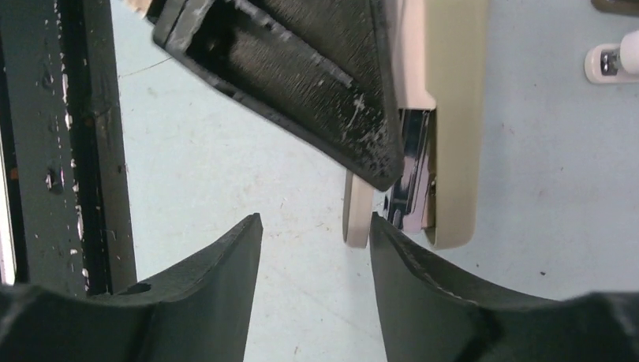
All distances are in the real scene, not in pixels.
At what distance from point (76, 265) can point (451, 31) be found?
0.921 feet

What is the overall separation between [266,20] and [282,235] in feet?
0.609

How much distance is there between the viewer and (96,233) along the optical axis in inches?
9.89

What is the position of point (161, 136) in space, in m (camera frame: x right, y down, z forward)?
(-0.116, -0.032, 0.249)

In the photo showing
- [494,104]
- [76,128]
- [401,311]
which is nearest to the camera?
[401,311]

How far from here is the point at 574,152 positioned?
0.272 metres

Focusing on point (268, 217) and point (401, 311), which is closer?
point (401, 311)

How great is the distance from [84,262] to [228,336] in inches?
8.33

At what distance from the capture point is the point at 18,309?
33 millimetres

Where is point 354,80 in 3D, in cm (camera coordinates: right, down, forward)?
(1.1, -3.1, 10.4)

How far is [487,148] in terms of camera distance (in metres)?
0.266

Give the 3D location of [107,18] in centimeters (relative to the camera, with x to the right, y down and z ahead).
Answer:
(-15.4, -11.8, 24.6)

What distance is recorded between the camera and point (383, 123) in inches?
4.29

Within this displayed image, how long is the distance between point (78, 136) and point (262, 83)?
0.697 ft

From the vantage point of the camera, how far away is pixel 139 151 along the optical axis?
248 mm

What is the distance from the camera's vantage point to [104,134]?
0.252 metres

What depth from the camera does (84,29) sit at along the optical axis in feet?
0.814

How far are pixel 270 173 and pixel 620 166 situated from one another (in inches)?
11.15

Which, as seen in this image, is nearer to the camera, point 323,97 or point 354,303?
point 323,97

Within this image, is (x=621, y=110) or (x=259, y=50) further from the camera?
(x=621, y=110)

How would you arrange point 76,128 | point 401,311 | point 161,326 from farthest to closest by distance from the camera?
point 76,128
point 401,311
point 161,326

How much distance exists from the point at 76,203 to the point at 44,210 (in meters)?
0.023

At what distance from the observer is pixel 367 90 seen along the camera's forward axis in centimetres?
10.5
